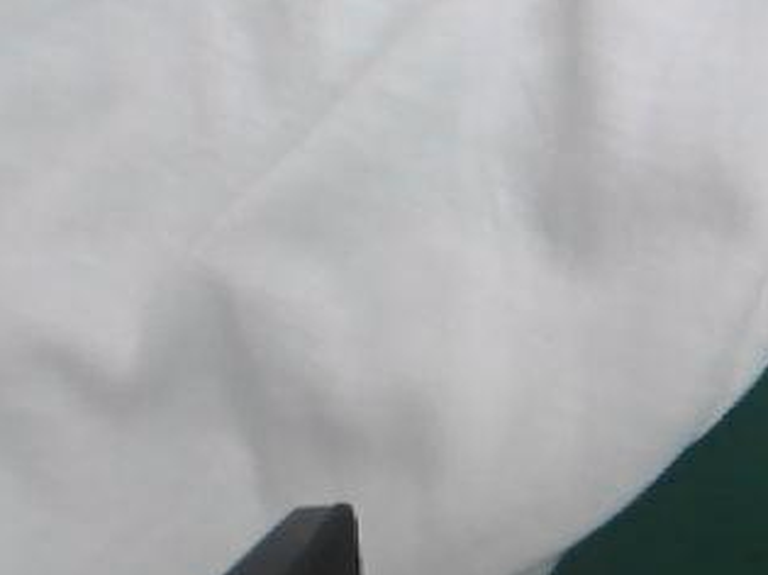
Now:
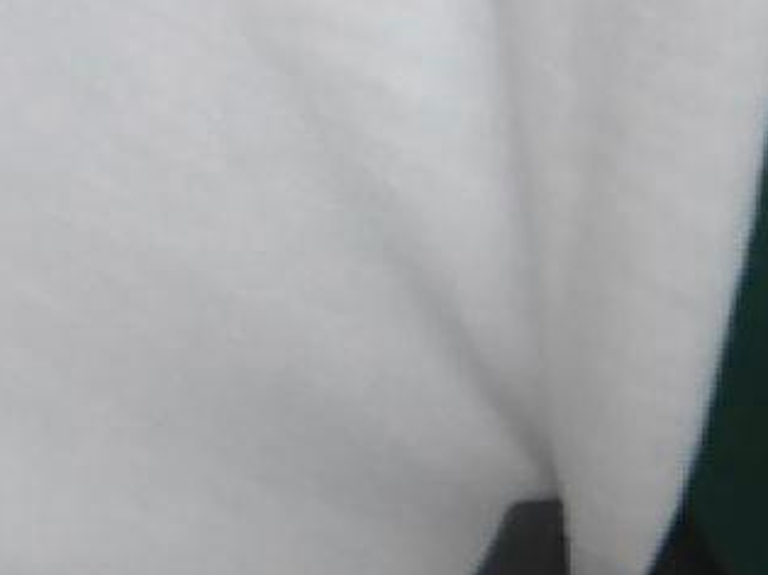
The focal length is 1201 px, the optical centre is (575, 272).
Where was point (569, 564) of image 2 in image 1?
on the gripper
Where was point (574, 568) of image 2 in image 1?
on the gripper
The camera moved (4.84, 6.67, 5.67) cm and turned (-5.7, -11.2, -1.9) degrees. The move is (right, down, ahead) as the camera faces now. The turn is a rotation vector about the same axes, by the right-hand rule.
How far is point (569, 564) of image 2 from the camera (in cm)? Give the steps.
In image 1: it moves with the camera, so can't triangulate
Estimated depth: about 10.4 cm
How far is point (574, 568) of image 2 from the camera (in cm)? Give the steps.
In image 1: it moves with the camera, so can't triangulate
Estimated depth: about 10.3 cm
